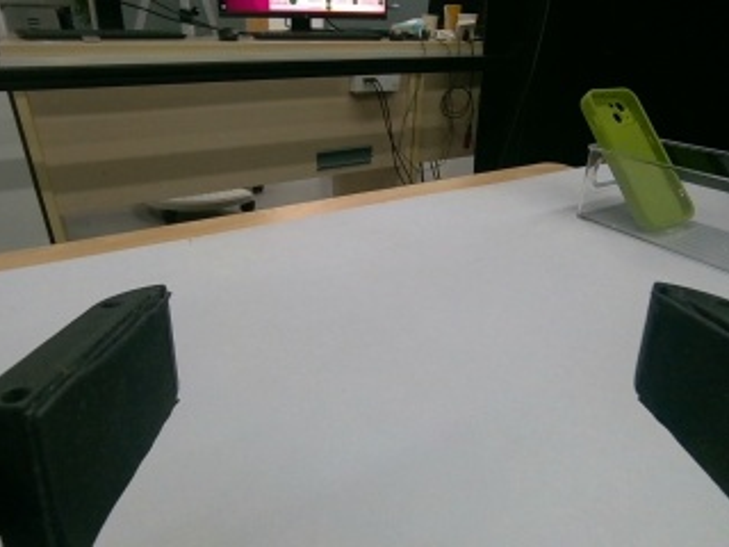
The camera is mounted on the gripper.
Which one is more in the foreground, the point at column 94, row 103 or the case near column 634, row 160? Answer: The case near column 634, row 160.
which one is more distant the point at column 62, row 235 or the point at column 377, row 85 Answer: The point at column 377, row 85.
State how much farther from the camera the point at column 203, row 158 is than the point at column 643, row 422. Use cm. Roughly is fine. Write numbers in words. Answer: One hundred eighteen centimetres.
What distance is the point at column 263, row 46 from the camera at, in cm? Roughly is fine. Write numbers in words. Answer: One hundred thirty-eight centimetres.
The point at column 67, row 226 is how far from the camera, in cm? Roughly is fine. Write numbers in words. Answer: One hundred thirty-one centimetres.
